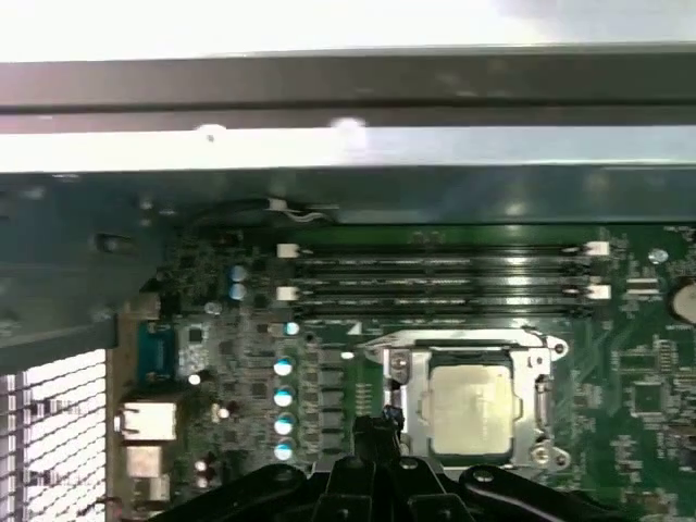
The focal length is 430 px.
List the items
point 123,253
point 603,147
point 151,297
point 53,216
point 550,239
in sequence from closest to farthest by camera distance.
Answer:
point 603,147, point 53,216, point 123,253, point 151,297, point 550,239

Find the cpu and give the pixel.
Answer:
(470, 408)

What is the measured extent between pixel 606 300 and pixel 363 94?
0.200m

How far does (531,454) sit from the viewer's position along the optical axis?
21.1 cm

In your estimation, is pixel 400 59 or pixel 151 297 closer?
pixel 400 59

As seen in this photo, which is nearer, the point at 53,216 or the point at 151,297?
the point at 53,216

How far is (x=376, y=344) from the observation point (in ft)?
0.720

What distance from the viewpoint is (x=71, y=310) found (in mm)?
137

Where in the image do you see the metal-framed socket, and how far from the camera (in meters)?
[541, 360], 0.213 meters

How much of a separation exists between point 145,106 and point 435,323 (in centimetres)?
17.6

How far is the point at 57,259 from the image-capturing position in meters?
0.117

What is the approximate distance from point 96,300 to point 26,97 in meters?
0.089

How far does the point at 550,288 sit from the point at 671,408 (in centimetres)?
8.7

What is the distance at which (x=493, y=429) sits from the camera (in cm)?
21.0

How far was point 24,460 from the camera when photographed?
0.453ft

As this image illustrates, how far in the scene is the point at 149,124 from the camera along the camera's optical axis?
73mm

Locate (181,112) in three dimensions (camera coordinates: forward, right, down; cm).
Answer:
(7.3, -2.8, -2.6)

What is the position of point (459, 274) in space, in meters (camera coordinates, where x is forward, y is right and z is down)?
(0.219, 0.057, 0.004)

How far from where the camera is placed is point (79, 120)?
7.3 cm
